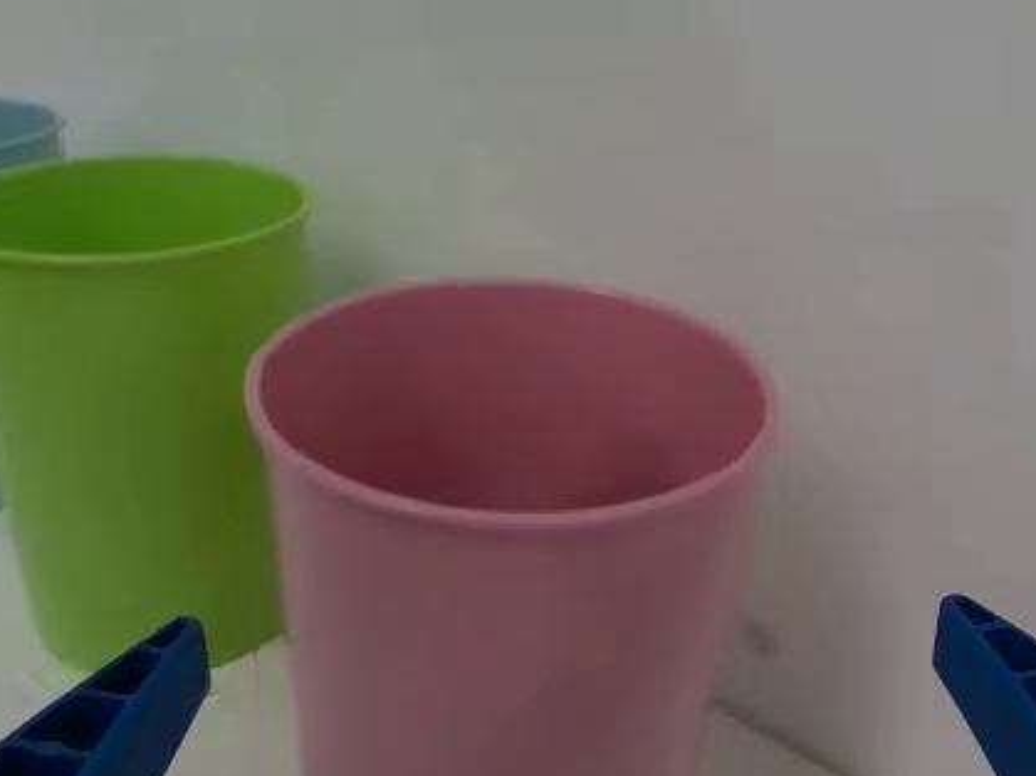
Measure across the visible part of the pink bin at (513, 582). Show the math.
True size ~ 13.5 cm
Opposite edges: (298, 681), (728, 618)
Apparent size = sqrt((728 - 298)**2 + (681 - 618)**2) = 435 px
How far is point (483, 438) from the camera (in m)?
0.40
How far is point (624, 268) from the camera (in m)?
0.43
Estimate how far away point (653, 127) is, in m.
0.40
